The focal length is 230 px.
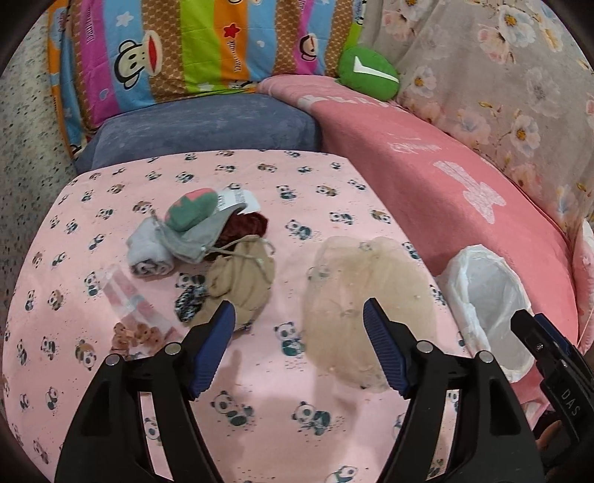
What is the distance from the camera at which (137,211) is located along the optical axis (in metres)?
0.281

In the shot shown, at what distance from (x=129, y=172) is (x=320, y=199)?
1.226ft

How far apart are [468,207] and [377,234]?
0.258 metres

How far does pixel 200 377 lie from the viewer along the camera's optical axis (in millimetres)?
66

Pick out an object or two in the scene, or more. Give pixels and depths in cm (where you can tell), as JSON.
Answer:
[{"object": "striped monkey-print pillow", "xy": [208, 47]}, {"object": "floral cover", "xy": [501, 74]}, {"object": "pink panda-print cloth", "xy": [259, 372], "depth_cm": 18.1}, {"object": "blue cushion", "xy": [208, 126], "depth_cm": 53.9}, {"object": "green plush", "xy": [367, 72], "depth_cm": 91.1}, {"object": "pink blanket", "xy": [427, 185], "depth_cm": 43.9}]

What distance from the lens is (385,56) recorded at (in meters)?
0.899

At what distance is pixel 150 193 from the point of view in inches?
12.27

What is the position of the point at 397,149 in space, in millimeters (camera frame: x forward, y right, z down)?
(496, 248, -228)

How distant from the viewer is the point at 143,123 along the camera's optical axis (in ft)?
1.635

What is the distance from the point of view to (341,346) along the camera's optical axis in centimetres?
20.9

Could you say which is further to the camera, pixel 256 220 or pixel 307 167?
pixel 307 167

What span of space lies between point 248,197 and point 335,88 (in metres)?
0.898

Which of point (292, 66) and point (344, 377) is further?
point (292, 66)

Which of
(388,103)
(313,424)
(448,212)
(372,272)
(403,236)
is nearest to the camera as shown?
(313,424)

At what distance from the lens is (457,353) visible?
0.693ft

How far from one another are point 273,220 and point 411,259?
20.9 centimetres

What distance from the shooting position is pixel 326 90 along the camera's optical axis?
808 millimetres

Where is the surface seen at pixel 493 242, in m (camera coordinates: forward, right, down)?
(0.339, 0.401, 0.002)
